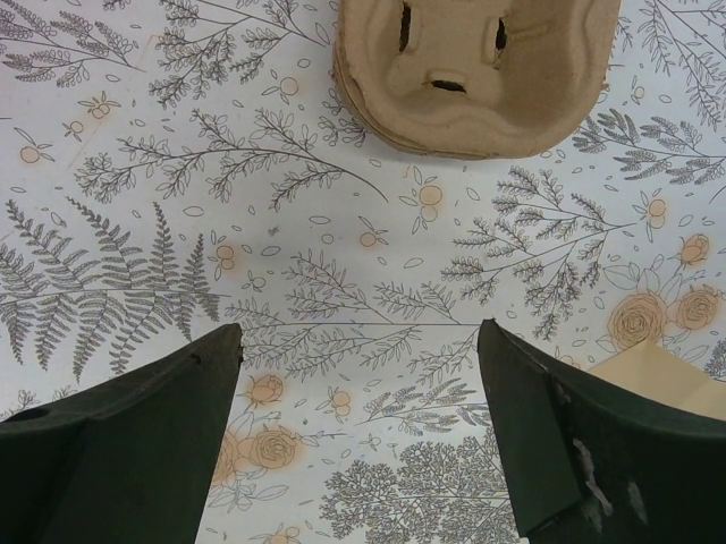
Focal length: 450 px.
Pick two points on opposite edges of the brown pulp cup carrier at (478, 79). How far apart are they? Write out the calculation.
Actual size ~ 10.5 cm
Edge pixels: (336, 79), (604, 79)
Size in pixels = 604 - 336 = 268 px
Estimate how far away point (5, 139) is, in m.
0.219
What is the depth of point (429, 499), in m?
0.290
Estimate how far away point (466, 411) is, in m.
0.279
